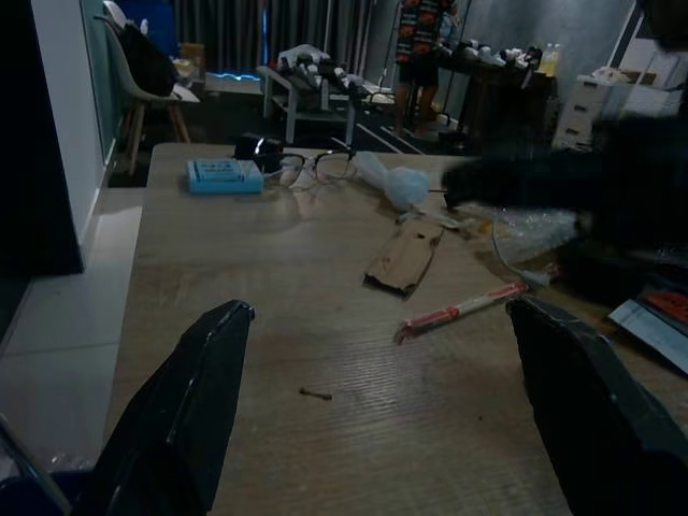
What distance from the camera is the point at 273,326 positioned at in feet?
0.922

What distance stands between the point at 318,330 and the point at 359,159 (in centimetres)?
31.5

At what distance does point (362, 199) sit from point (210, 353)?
1.421 ft

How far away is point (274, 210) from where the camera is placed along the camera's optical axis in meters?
0.441

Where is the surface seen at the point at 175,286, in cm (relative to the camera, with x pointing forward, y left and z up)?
(30.2, 11.8, -2.1)

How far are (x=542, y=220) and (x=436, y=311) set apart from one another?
0.561 ft

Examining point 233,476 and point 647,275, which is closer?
point 233,476

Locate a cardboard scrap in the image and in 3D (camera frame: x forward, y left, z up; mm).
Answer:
(407, 255), at (393, -53, 0)

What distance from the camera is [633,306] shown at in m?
0.359

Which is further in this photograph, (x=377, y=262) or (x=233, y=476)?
(x=377, y=262)

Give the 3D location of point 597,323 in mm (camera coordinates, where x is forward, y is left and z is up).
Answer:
(352, -199, -54)

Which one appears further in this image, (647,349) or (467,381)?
(647,349)

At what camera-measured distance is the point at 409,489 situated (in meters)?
0.197

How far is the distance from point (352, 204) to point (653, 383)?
311mm

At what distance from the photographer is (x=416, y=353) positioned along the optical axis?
0.927 ft

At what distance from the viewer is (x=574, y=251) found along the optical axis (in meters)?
0.406

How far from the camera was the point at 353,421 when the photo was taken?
22.6 centimetres

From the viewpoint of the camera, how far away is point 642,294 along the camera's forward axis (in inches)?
14.72
